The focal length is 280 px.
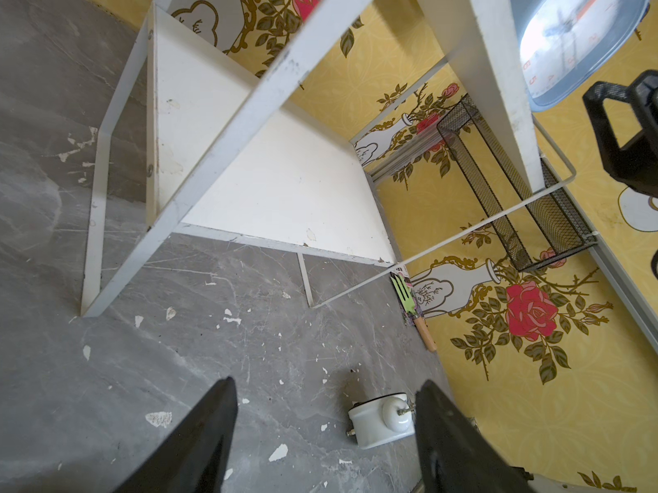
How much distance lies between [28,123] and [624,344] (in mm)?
1007

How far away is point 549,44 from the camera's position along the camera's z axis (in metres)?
0.197

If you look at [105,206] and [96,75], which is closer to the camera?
[105,206]

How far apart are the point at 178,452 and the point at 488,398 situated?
2.781 feet

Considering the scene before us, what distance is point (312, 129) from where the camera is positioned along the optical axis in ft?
1.148

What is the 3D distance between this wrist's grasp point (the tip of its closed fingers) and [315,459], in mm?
313

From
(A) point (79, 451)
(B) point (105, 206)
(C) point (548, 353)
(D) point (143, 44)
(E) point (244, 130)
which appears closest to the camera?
(E) point (244, 130)

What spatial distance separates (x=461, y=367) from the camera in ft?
2.504

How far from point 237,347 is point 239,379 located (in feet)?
0.107

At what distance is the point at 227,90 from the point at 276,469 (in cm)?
36.4

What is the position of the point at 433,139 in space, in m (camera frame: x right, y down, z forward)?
(0.333, -0.323, 0.885)

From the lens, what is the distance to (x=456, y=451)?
7.0cm

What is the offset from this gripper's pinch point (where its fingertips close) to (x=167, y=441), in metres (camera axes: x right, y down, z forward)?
(-0.036, -0.004, -0.030)

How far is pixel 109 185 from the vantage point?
29.0 centimetres

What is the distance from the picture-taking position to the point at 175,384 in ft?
0.861

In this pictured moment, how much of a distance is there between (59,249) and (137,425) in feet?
0.522

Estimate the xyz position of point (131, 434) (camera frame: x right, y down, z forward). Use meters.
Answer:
(-0.162, 0.144, 0.225)

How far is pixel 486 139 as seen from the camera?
769 mm

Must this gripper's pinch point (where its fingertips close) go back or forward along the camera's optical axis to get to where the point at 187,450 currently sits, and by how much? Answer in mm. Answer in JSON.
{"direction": "back", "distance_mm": 32}

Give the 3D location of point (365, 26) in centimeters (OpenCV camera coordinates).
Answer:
(7.4, -42.2, 55.2)

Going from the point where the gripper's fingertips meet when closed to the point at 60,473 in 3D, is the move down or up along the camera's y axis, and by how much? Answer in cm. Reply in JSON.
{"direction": "down", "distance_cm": 10.0}

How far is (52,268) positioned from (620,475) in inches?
38.04

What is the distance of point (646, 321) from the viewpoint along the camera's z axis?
21.98 inches

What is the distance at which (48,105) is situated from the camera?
0.907ft

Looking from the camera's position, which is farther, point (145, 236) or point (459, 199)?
point (459, 199)

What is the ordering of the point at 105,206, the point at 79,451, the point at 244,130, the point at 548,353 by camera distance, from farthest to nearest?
the point at 548,353
the point at 105,206
the point at 79,451
the point at 244,130

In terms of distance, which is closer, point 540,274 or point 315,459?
point 315,459
